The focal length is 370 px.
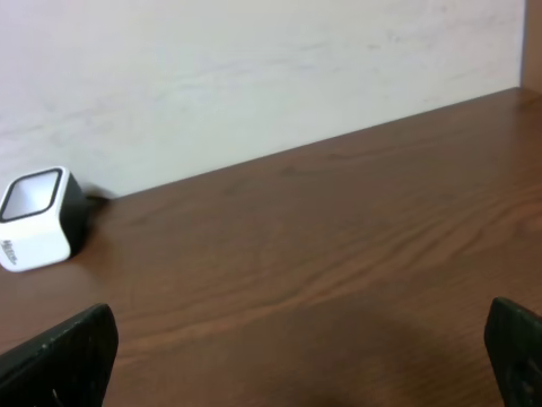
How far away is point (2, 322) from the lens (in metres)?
0.401

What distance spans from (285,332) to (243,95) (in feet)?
1.234

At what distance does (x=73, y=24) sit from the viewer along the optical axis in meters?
0.486

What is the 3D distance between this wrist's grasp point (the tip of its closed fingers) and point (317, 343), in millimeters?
203

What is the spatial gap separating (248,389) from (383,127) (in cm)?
47.2

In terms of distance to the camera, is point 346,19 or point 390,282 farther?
point 346,19

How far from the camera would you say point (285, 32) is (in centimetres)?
52.4

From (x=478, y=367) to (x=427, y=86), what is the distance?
1.597 feet

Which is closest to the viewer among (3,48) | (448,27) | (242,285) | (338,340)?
(338,340)

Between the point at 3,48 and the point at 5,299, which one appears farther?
the point at 3,48

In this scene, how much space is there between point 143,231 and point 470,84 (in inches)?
22.48

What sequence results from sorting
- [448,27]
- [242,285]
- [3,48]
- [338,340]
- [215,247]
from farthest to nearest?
1. [448,27]
2. [3,48]
3. [215,247]
4. [242,285]
5. [338,340]

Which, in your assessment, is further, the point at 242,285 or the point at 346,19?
the point at 346,19

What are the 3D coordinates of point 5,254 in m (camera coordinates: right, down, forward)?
(-0.318, 0.062, 0.459)

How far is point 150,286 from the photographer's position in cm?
39.2

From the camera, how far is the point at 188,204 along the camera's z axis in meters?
0.529

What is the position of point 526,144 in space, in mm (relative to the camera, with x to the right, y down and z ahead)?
(332, -77, 450)

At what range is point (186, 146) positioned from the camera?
1.907ft

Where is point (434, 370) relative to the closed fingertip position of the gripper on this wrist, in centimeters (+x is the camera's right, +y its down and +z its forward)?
(10.3, 7.8, 14.4)

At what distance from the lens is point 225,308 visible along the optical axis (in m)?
0.338

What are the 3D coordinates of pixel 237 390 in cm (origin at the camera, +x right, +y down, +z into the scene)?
(-2.4, 13.4, 26.5)

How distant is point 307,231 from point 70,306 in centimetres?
26.2

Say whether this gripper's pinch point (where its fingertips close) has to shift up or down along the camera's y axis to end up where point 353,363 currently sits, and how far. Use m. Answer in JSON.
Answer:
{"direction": "down", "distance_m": 0.080}

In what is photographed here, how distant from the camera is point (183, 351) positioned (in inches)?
12.11

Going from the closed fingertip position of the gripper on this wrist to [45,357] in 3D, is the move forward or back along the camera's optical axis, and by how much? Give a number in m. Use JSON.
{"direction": "back", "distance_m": 0.022}

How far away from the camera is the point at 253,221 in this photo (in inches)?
17.72

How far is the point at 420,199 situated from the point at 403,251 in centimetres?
9.0
